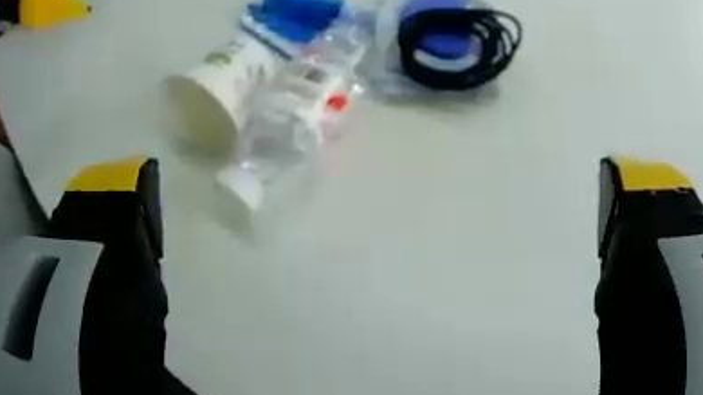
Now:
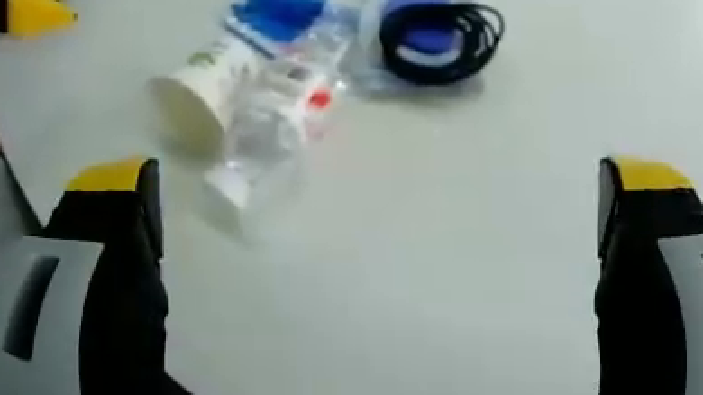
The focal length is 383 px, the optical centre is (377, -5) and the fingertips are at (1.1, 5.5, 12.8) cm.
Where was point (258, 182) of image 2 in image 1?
[272, 183]
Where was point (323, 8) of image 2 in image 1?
[341, 10]
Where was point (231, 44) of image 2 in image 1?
[247, 43]
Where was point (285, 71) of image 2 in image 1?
[302, 72]
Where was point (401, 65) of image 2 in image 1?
[418, 70]
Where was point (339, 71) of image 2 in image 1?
[356, 74]
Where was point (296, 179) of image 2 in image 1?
[309, 180]
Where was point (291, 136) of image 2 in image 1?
[307, 138]
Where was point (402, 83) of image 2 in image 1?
[419, 88]
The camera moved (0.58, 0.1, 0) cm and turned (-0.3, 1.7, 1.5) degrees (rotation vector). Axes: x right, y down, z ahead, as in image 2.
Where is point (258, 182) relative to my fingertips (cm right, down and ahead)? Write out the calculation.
In image 1: (272, 183)
Lens distortion: too large to triangulate
Depth ≈ 23.8 cm
Right of the camera ≈ -8.4 cm
Down from the camera ≈ 13.2 cm
Offset = (right, down, depth) - fingertips = (-8.4, 13.2, 23.8) - (1.1, 5.5, 12.8) = (-9.5, 7.7, 11.0) cm
If I closed now, would that point be between the fingertips? no
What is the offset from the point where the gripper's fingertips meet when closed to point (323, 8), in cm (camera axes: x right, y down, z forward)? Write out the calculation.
In image 1: (341, 10)
Lens distortion: small
Corrected for the turn = (341, 10) rotated by (0.3, -1.7, -1.5) degrees = (330, 9)
Shift in x = 330 - 323 = 7 px, too small to triangulate
Depth ≈ 36.6 cm
Right of the camera = (x - centre x) · depth / focal length = (323 - 377) · 36.6 / 383 = -5.2 cm
Down from the camera = (y - centre y) · depth / focal length = (8 - (-5)) · 36.6 / 383 = 1.2 cm
Offset = (right, down, depth) - fingertips = (-5.2, 1.2, 36.6) - (1.1, 5.5, 12.8) = (-6.3, -4.3, 23.8) cm
If I closed now, would that point be between the fingertips? no
